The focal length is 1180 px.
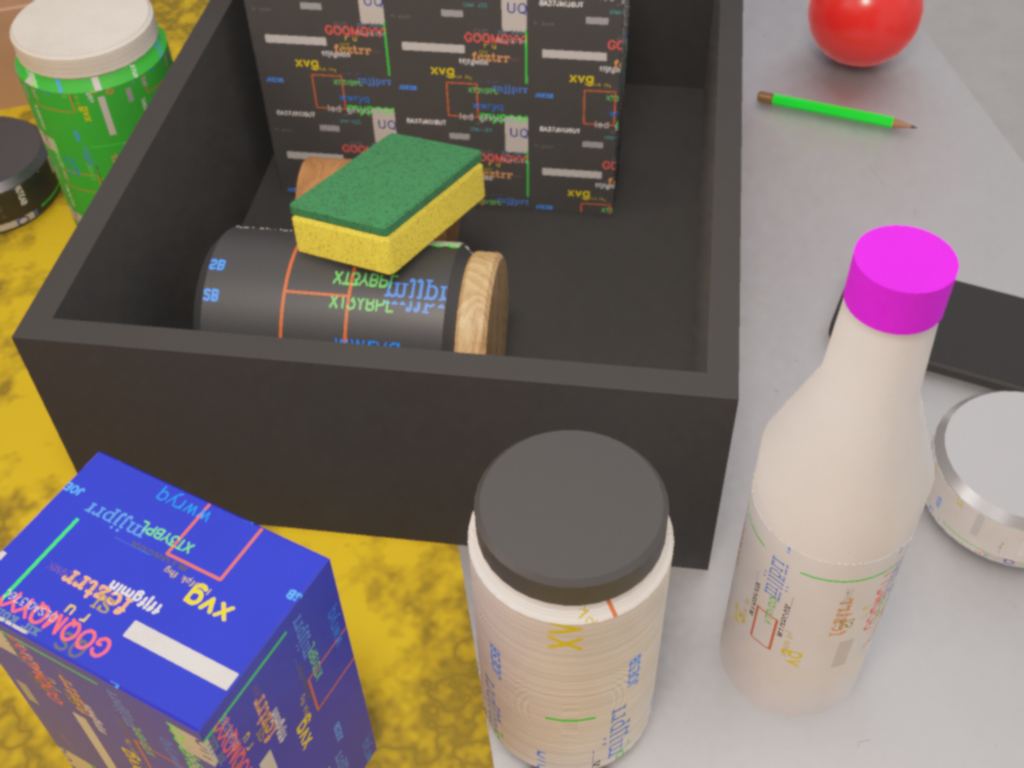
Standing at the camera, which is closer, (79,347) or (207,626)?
(207,626)

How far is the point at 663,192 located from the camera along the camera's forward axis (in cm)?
72.9

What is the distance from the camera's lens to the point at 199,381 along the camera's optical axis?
49.5 centimetres

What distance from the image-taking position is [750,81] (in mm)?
812

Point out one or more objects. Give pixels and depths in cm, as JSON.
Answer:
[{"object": "bottle", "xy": [840, 485], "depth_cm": 38.9}, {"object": "jar", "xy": [569, 595], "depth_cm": 38.3}]

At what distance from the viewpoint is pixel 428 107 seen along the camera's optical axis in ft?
2.22

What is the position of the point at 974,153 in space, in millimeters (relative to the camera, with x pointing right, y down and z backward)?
(296, -147, -752)

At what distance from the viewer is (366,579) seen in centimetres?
54.9

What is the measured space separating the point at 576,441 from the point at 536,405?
2.41 inches

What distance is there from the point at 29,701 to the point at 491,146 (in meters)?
0.40

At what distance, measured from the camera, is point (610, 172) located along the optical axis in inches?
27.21

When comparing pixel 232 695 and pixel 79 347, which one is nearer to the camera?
pixel 232 695

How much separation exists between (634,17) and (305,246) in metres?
0.33

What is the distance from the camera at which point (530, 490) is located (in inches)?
15.91

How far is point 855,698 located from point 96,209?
404mm

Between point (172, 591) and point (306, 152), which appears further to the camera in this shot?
point (306, 152)

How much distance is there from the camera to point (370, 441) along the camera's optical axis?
1.671 feet

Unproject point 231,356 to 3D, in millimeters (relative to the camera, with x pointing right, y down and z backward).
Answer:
(-115, -11, -480)
